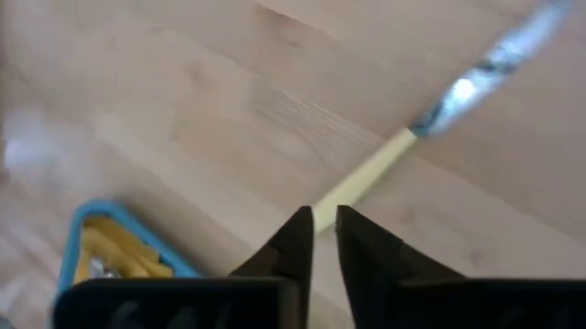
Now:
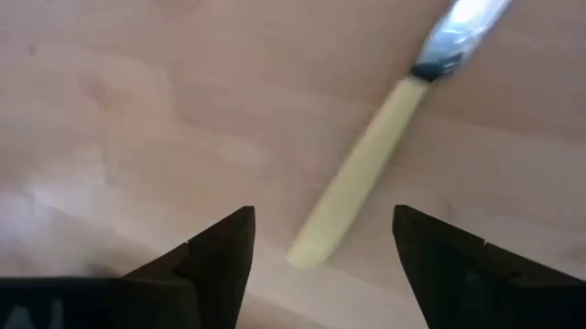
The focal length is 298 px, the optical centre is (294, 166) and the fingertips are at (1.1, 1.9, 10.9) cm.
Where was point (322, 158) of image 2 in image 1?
[340, 161]
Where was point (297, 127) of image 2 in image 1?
[330, 137]
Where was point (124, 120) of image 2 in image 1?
[207, 98]
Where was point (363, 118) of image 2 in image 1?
[374, 144]
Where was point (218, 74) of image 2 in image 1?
[290, 89]
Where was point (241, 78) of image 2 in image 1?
[305, 96]
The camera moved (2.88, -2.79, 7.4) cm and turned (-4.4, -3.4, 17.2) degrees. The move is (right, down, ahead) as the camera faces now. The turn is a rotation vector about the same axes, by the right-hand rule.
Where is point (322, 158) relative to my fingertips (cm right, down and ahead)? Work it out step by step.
Same point in image 1: (340, 161)
Lens distortion: small
Corrected for the turn = (340, 161) rotated by (4.4, 3.4, -17.2) degrees = (351, 122)
Disparity in y = 122 − 158 = -36 px
Pixels from centre = 122 − 166 = -44 px
Depth = (focal length × move down − pixels from centre × move ahead) / disparity = (298 × (-2.79) − (-44) × 7.4) / (-36) = (-831.42 − (-325.6)) / (-36) = -505.82 / (-36) = 14.1 cm
Right of the camera = (x − centre x) × depth / focal length = (322 − 294) × 14.1 / 298 = 1.3 cm
Down from the camera = (y − centre y) × depth / focal length = (158 − 166) × 14.1 / 298 = -0.4 cm
From the fingertips = (right, down, depth) − fingertips = (1.3, -0.4, 14.1) − (1.1, 1.9, 10.9) = (0.2, -2.3, 3.2) cm
Is that point where the fingertips would close? no
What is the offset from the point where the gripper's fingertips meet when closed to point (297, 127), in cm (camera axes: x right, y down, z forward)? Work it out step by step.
Same point in image 1: (330, 137)
Lens distortion: small
Corrected for the turn = (330, 137) rotated by (4.4, 3.4, -17.2) degrees = (334, 101)
Disparity in x = 334 − 297 = 37 px
Pixels from centre = 334 − 294 = 40 px
Depth = (focal length × move right − pixels from centre × move ahead) / disparity = (298 × 2.88 − 40 × 7.4) / 37 = (858.24 − 296) / 37 = 562.24 / 37 = 15.2 cm
Right of the camera = (x − centre x) × depth / focal length = (297 − 294) × 15.2 / 298 = 0.2 cm
Down from the camera = (y − centre y) × depth / focal length = (127 − 166) × 15.2 / 298 = -2.0 cm
From the fingertips = (right, down, depth) − fingertips = (0.2, -2.0, 15.2) − (1.1, 1.9, 10.9) = (-0.9, -3.9, 4.3) cm
Is that point where the fingertips would close? no
